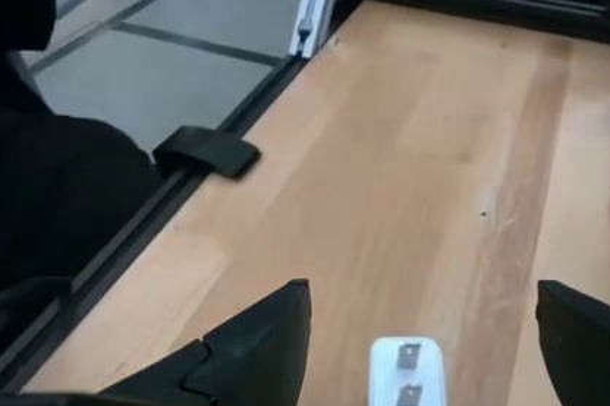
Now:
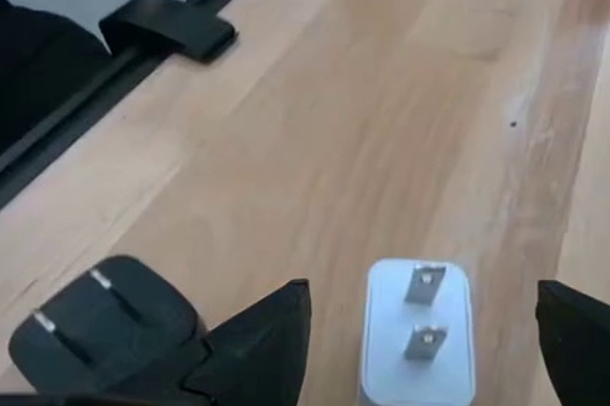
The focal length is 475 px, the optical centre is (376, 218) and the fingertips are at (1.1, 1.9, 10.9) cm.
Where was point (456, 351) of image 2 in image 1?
[433, 400]
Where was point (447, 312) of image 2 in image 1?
[427, 373]
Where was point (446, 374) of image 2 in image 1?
out of view
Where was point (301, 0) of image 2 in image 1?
[309, 120]
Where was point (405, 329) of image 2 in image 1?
[396, 387]
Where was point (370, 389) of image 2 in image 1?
out of view
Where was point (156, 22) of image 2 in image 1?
[195, 149]
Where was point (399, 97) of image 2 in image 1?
[392, 197]
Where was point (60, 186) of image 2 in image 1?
[134, 288]
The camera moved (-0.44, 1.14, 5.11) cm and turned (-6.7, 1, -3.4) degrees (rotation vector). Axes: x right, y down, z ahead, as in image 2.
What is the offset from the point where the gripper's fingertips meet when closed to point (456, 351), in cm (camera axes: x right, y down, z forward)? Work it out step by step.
Same point in image 1: (433, 400)
Lens distortion: small
Without the rotation = (433, 400) rotated by (6.7, -1, 3.4) degrees = (414, 341)
Disparity in x = 414 − 456 = -42 px
Pixels from centre = 414 − 376 = 38 px
Depth = (focal length × move right − pixels from centre × move ahead) / disparity = (475 × (-0.44) − 38 × 5.11) / (-42) = (-209 − 194.18) / (-42) = -403.18 / (-42) = 9.6 cm
Right of the camera = (x − centre x) × depth / focal length = (456 − 376) × 9.6 / 475 = 1.6 cm
Down from the camera = (y − centre y) × depth / focal length = (351 − 218) × 9.6 / 475 = 2.7 cm
Offset = (right, down, depth) − fingertips = (1.6, 2.7, 9.6) − (1.1, 1.9, 10.9) = (0.5, 0.8, -1.3) cm
Is that point where the fingertips would close? yes
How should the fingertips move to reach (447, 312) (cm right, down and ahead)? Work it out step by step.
Same point in image 1: (427, 373)
Lens distortion: small
Without the rotation = (427, 373) rotated by (6.7, -1, 3.4) degrees = (410, 316)
Disparity in x = 410 − 447 = -37 px
Pixels from centre = 410 − 376 = 34 px
Depth = (focal length × move right − pixels from centre × move ahead) / disparity = (475 × (-0.44) − 34 × 5.11) / (-37) = (-209 − 173.74) / (-37) = -382.74 / (-37) = 10.3 cm
Right of the camera = (x − centre x) × depth / focal length = (447 − 376) × 10.3 / 475 = 1.5 cm
Down from the camera = (y − centre y) × depth / focal length = (312 − 218) × 10.3 / 475 = 2.0 cm
Offset = (right, down, depth) − fingertips = (1.5, 2.0, 10.3) − (1.1, 1.9, 10.9) = (0.4, 0.1, -0.6) cm
Is that point where the fingertips would close? yes
